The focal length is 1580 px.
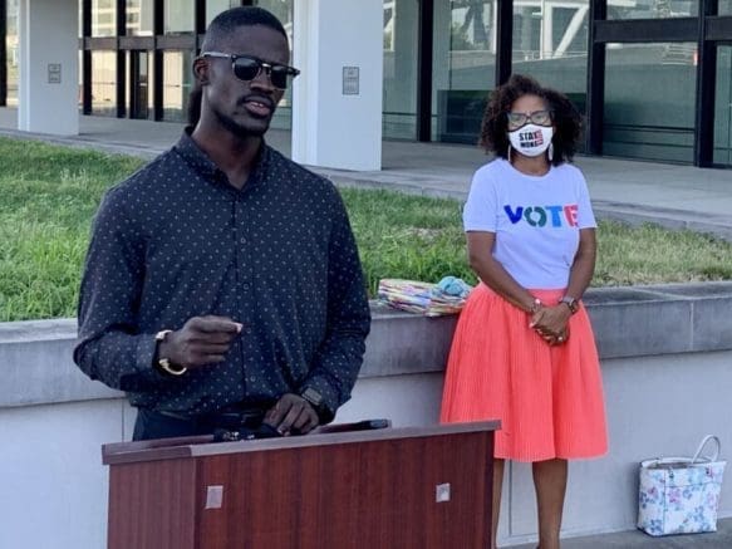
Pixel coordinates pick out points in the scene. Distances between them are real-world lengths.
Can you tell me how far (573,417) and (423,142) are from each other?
23.7 meters

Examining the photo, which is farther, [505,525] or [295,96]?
[295,96]

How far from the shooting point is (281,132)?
104 ft

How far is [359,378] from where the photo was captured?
234 inches

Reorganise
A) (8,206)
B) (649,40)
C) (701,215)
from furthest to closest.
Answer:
1. (649,40)
2. (701,215)
3. (8,206)

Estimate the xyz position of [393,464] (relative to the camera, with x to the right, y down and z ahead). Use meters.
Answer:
(0.06, 0.41, 3.37)

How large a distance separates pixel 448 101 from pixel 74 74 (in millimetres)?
7309

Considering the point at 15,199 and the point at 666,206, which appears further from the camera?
the point at 666,206

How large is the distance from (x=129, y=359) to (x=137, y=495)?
0.96ft

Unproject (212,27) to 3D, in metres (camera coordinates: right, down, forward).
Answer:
(-0.35, -0.56, 3.59)

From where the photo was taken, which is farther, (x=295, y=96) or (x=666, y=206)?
(x=295, y=96)

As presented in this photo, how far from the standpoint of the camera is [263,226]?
357 cm

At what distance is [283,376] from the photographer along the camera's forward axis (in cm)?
364

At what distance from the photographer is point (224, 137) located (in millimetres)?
3567

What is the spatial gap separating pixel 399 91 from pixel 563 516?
79.2 feet

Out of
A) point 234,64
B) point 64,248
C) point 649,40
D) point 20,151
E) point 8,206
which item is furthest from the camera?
point 649,40

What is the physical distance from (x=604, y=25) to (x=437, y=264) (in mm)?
17690

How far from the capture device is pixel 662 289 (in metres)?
6.97

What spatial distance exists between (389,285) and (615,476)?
54.0 inches

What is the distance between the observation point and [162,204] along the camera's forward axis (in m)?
3.52

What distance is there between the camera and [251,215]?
356 centimetres

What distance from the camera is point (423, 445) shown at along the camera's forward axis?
3.39 m

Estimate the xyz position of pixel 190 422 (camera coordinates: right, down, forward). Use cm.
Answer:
(-41, 34, 365)
